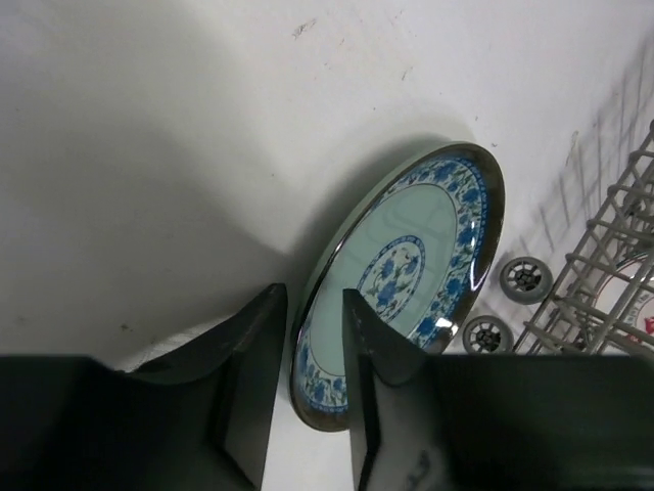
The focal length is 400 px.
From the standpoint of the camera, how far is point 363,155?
15.1cm

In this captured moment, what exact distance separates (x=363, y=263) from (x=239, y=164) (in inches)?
3.02

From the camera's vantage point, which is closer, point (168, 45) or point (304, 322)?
point (168, 45)

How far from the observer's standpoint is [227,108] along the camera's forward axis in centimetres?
10.6

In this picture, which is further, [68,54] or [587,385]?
[68,54]

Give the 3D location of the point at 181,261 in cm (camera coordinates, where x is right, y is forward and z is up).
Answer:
(-4.2, 11.7, -0.4)

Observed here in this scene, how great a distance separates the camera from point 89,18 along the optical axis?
0.08 meters

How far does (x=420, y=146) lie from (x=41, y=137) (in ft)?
0.45

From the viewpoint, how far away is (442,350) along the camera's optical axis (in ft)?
0.82

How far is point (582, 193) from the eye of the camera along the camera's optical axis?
385 millimetres

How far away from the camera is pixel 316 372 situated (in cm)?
18.1

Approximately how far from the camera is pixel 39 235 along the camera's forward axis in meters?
0.09

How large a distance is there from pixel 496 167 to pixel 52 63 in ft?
0.58

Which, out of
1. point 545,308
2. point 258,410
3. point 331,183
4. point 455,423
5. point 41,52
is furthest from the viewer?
point 545,308

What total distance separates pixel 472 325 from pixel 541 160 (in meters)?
0.13

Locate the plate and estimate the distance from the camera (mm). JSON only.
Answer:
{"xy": [430, 246], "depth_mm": 204}

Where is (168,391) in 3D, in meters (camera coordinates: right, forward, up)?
(-0.018, 0.045, -0.016)

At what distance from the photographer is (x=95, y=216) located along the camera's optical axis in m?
0.10
